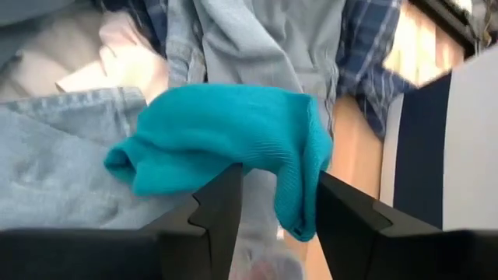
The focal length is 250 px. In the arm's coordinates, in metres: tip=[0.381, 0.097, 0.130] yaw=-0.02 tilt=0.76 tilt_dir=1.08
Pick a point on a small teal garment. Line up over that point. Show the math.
Small teal garment: at (212, 127)
Going straight down, the gripper lands at: (274, 183)
Gap right in the image ≈ -0.026 m
Gap up in the image ≈ 0.025 m
Image right, in the arm's axes = (cos(yaw), sin(yaw)) = (cos(-0.02), sin(-0.02)) = (1.000, -0.020)
Image up, in the arm's axes = (-sin(yaw), cos(yaw)) = (0.020, 1.000)
Move = gap right · image right + gap up · image up = -0.026 · (1.000, -0.020) + 0.025 · (0.020, 1.000) = (-0.025, 0.026) m
Target = tip + move = (0.381, 0.097) + (-0.025, 0.026) = (0.356, 0.123) m
Length of the move = √((-0.025)² + 0.026²) = 0.036 m
Lined up to begin with (within 0.02 m)? 0.036 ≥ 0.02, so no
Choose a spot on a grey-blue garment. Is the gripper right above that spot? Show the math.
Grey-blue garment: at (61, 193)
Going straight down, the gripper lands at: (274, 183)
Gap right in the image ≈ -0.092 m
Gap up in the image ≈ -0.003 m
Image right, in the arm's axes = (cos(yaw), sin(yaw)) = (cos(-0.02), sin(-0.02)) = (1.000, -0.020)
Image up, in the arm's axes = (-sin(yaw), cos(yaw)) = (0.020, 1.000)
Move = gap right · image right + gap up · image up = -0.092 · (1.000, -0.020) + (-0.003) · (0.020, 1.000) = (-0.092, -0.001) m
Target = tip + move = (0.381, 0.097) + (-0.092, -0.001) = (0.289, 0.096) m
Length of the move = √((-0.092)² + (-0.001)²) = 0.092 m
Lined up (within 0.02 m)? 0.092 ≥ 0.02, so no
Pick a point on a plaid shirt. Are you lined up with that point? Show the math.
Plaid shirt: at (369, 82)
Going straight down, the gripper lands at: (274, 183)
Gap right in the image ≈ 0.205 m
Gap up in the image ≈ 0.157 m
Image right, in the arm's axes = (cos(yaw), sin(yaw)) = (cos(-0.02), sin(-0.02)) = (1.000, -0.020)
Image up, in the arm's axes = (-sin(yaw), cos(yaw)) = (0.020, 1.000)
Move = gap right · image right + gap up · image up = 0.205 · (1.000, -0.020) + 0.157 · (0.020, 1.000) = (0.208, 0.153) m
Target = tip + move = (0.381, 0.097) + (0.208, 0.153) = (0.589, 0.250) m
Length of the move = √(0.208² + 0.153²) = 0.258 m
Lined up (within 0.02 m)? 0.258 ≥ 0.02, so no
